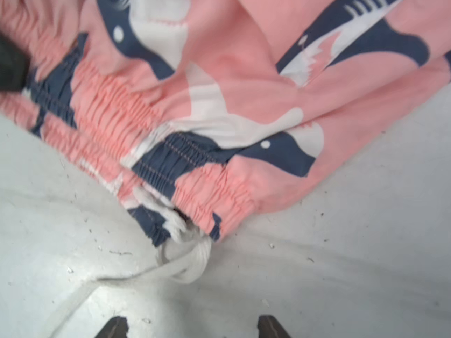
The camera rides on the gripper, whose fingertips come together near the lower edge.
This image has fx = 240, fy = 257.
Under 1.7cm from my fingertips to the white drawstring located at (184,267)? Reply YES or NO.
=> NO.
distance camera the elastic waistband located at (120,105)
=> ~11.1cm.
How far laterally do the gripper fingers have to travel to be aligned with the elastic waistband located at (120,105)?
=> Left by 3.7cm.
Work out whether, in its camera frame, the gripper shifts up or down to point straight at the elastic waistband located at (120,105).
=> Up.
